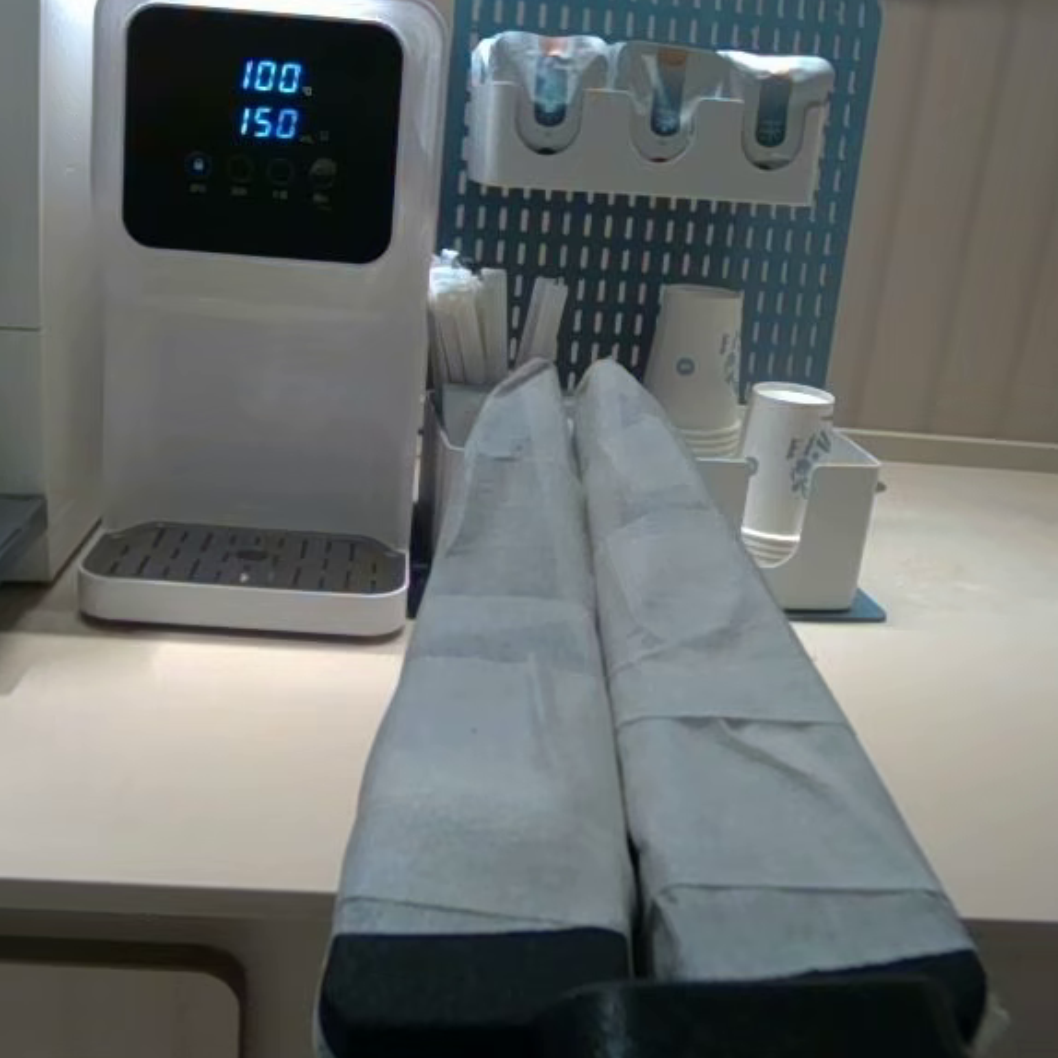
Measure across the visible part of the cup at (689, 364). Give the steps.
True span ~ 6.0 cm
Endpoints: (646, 363), (738, 366)
Apparent span = sqrt((738 - 646)**2 + (366 - 363)**2) = 92 px
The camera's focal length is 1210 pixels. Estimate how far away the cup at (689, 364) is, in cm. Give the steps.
Depth = focal length * true span / apparent span = 1210 * 6.0 / 92 = 78.9 cm
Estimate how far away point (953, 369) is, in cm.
116.2
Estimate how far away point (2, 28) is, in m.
0.62
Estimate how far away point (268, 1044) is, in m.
0.51
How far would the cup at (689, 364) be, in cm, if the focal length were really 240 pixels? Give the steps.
Depth = focal length * true span / apparent span = 240 * 6.0 / 92 = 15.7 cm
